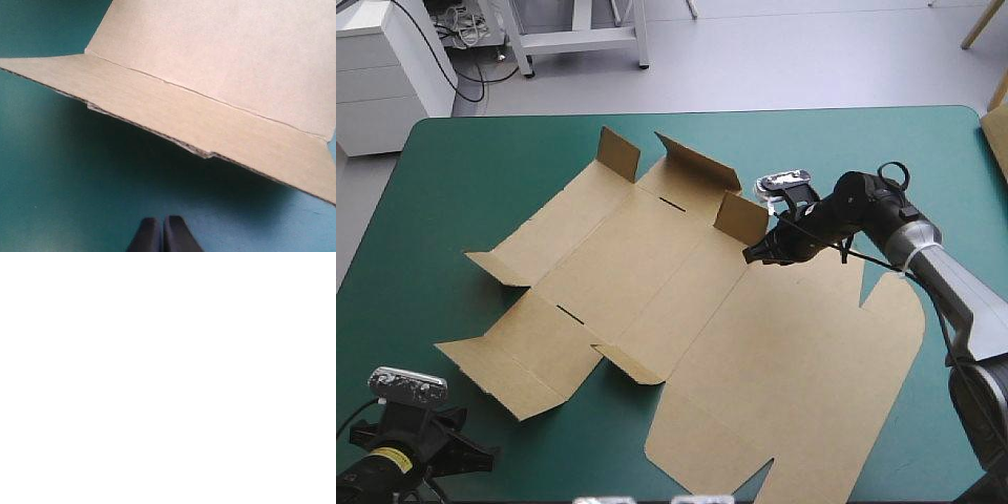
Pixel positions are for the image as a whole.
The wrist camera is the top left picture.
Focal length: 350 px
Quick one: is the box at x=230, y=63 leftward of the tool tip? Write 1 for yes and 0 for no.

0

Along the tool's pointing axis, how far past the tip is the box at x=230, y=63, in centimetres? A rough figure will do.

15

